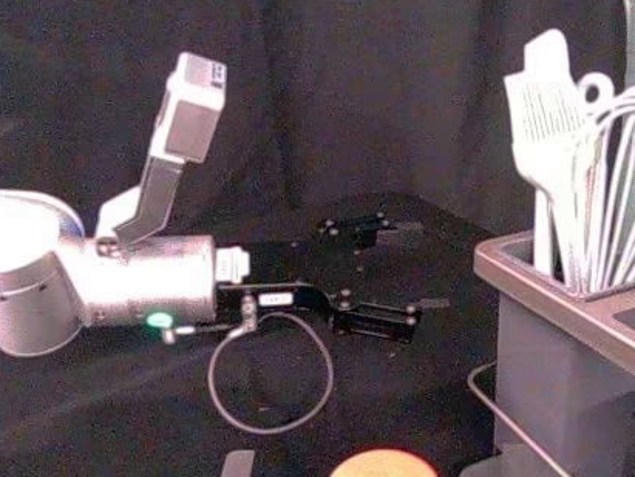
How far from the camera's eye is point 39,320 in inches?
14.47

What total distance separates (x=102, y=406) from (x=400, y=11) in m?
0.618

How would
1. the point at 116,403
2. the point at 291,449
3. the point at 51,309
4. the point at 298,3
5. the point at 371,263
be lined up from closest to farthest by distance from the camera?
the point at 51,309 → the point at 291,449 → the point at 116,403 → the point at 371,263 → the point at 298,3

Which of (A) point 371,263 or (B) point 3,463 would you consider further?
(A) point 371,263

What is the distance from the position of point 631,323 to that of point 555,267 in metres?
0.058

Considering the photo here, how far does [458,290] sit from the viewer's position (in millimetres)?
610

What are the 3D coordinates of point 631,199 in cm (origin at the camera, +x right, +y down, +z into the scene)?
(47.0, -5.8, 89.2)

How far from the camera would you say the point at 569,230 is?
272 mm

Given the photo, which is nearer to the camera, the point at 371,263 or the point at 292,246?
the point at 292,246

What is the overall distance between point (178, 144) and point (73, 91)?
1.683ft

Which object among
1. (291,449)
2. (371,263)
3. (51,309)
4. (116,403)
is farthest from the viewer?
(371,263)

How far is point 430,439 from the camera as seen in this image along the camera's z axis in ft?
1.341

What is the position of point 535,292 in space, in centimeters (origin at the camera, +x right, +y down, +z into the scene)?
(9.7, 2.4, 26.7)

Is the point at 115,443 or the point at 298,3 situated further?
the point at 298,3

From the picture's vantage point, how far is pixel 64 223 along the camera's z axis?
379 mm

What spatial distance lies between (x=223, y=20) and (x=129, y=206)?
0.481 m

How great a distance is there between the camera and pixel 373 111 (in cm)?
86.1

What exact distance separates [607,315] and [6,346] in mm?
342

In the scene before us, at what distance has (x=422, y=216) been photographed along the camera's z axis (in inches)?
32.34

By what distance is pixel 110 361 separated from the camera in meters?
0.526

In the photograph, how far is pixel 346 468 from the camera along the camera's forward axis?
0.158 m

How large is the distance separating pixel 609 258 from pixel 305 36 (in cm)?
61.7

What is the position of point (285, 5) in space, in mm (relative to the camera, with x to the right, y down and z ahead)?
(-41, -299, 782)
